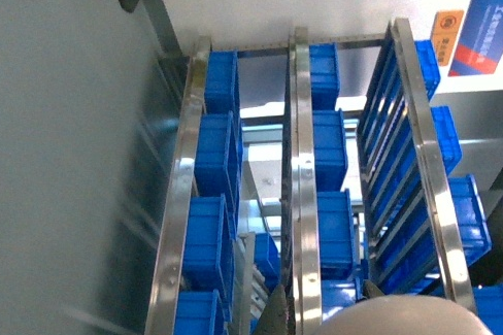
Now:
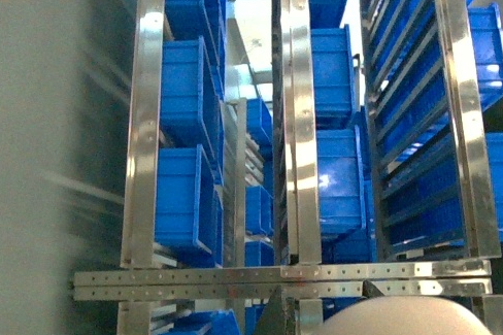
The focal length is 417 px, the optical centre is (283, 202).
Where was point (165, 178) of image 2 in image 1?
[182, 321]
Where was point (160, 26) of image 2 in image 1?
[189, 185]
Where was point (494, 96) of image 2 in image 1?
[478, 252]
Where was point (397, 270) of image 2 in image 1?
out of view
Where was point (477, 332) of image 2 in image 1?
on the gripper
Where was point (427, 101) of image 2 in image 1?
[420, 252]
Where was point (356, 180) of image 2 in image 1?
hidden
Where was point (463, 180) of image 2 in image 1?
hidden
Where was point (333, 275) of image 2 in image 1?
out of view
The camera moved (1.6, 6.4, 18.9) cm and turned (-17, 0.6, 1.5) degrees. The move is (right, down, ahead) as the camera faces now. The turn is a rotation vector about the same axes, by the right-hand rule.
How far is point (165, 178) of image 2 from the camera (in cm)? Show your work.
Same point in image 1: (182, 321)
Lens distortion: small
Corrected for the turn = (182, 321) rotated by (17, -0.6, -1.5) degrees = (183, 197)
Parallax in y = 197 - 178 = 19 px
Pixels from centre = 197 - 202 = -5 px
Depth = (focal length * move down - pixels from centre * move ahead) / parallax = (417 * 6.4 - (-5) * 18.9) / 19 = (2668.8 - (-94.5)) / 19 = 2763.3 / 19 = 145.4 cm
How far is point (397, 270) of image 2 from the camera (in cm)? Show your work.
Same point in image 1: out of view, so can't triangulate
Depth ~ 140.9 cm
